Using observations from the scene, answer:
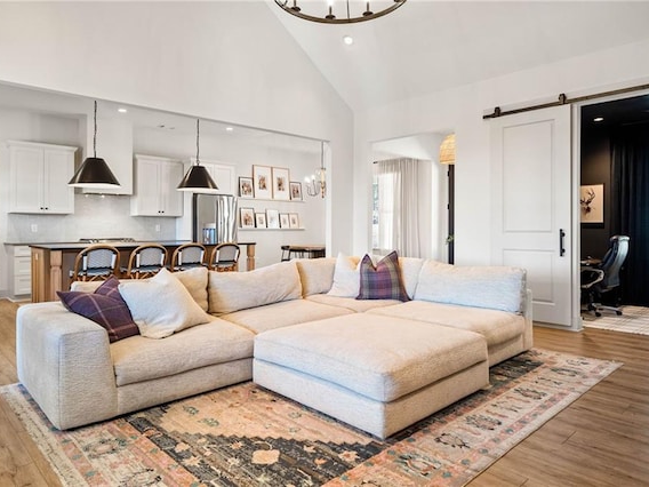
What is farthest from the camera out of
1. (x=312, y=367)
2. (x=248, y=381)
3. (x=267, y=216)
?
(x=267, y=216)

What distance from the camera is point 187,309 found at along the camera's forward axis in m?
3.10

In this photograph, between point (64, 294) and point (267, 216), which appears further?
point (267, 216)

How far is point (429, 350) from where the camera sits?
2.54 m

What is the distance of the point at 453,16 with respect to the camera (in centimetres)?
476

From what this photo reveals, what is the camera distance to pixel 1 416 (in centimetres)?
258

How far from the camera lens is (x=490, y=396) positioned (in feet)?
9.57

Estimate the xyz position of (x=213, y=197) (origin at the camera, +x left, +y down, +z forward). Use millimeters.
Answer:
(2145, -891, 8507)

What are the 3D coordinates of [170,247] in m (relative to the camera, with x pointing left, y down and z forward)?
(2.06, 0.05, 5.91)

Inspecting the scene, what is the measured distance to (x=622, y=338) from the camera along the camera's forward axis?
4.55 meters

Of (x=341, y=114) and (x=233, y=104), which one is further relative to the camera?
(x=341, y=114)

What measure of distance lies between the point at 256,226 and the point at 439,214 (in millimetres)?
3999

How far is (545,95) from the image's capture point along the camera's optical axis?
4.89 meters

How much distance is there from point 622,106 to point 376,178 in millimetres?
5658

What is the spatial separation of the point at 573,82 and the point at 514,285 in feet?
8.23

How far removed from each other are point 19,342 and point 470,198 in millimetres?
4833

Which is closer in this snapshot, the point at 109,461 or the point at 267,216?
the point at 109,461

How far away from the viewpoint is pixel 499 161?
529 cm

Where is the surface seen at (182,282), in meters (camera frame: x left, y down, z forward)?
(1.10, 0.31, 3.43)

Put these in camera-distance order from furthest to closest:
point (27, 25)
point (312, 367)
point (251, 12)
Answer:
point (251, 12) > point (27, 25) > point (312, 367)

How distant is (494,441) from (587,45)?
413cm

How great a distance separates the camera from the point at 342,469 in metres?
2.01

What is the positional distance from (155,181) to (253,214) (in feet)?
7.32
